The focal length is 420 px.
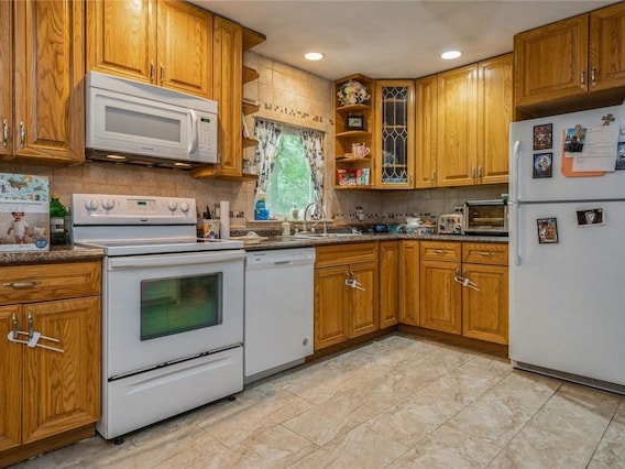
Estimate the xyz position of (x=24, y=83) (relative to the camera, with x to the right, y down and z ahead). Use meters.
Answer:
(-1.36, -0.72, 1.99)

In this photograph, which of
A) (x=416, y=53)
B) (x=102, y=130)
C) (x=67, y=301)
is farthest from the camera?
(x=416, y=53)

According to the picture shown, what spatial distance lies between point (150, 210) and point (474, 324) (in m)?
2.46

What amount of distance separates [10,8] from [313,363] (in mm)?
2605

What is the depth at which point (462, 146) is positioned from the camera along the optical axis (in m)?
3.62

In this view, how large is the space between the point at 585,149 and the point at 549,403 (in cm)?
149

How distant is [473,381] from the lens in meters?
2.62

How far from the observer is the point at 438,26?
289cm

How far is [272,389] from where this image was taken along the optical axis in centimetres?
251

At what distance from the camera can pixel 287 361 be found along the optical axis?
2714mm

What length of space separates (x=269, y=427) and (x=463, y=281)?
74.3 inches

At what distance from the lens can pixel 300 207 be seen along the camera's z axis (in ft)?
12.4

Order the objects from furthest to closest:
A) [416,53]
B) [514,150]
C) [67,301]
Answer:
[416,53] → [514,150] → [67,301]

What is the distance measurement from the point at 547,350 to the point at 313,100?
275cm

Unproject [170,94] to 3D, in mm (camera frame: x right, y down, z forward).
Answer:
(-837, -825, 2455)

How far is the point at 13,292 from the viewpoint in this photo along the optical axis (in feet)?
5.46

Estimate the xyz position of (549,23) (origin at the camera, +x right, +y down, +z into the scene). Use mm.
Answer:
(1626, -1445, 2820)

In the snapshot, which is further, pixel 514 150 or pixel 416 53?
pixel 416 53

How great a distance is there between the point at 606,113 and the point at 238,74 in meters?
2.30

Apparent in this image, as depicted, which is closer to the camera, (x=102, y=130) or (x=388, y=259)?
(x=102, y=130)

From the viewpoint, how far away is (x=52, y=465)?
1.74 m

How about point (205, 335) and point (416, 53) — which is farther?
point (416, 53)

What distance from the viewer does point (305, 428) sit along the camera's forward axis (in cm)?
204
